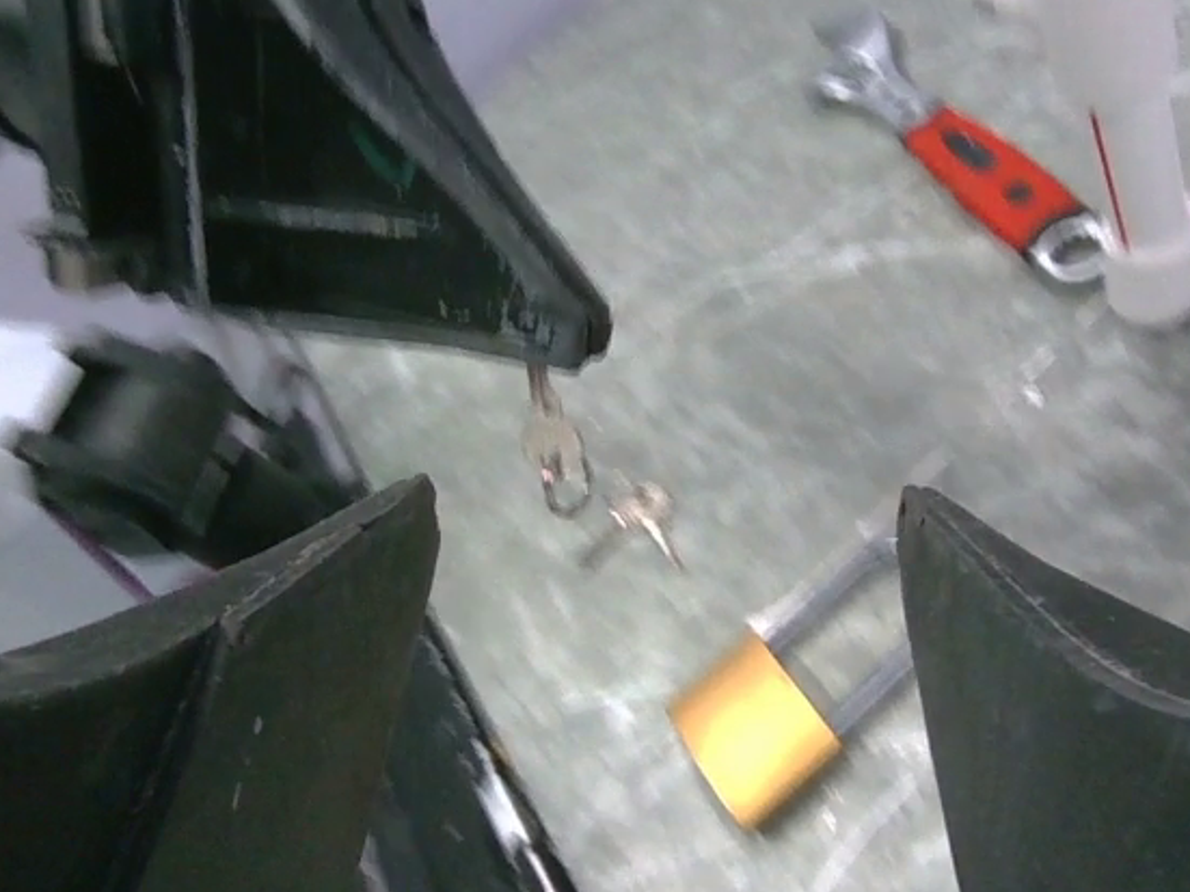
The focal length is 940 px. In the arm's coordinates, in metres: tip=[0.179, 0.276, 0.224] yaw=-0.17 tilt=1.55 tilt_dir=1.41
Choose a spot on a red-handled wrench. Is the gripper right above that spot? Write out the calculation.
Red-handled wrench: pixel (966, 165)
Where the gripper would land: (989, 821)
Error right in the image ≈ 0.047 m, after correcting for the viewing angle (in raw pixels, the point is left of the landing spot)
Error up in the image ≈ 0.274 m
Image right, in the arm's axes = (cos(yaw), sin(yaw)) = (cos(-0.17), sin(-0.17)) = (0.986, -0.169)
Image up, in the arm's axes = (-sin(yaw), cos(yaw)) = (0.169, 0.986)
Move = error right × image right + error up × image up = 0.047 × (0.986, -0.169) + 0.274 × (0.169, 0.986) = (0.093, 0.262) m
Goal = tip + move = (0.179, 0.276) + (0.093, 0.262) = (0.272, 0.538) m
Distance to move = √(0.093² + 0.262²) = 0.278 m
Lined up (within 0.02 m)? 0.278 ≥ 0.02, so no
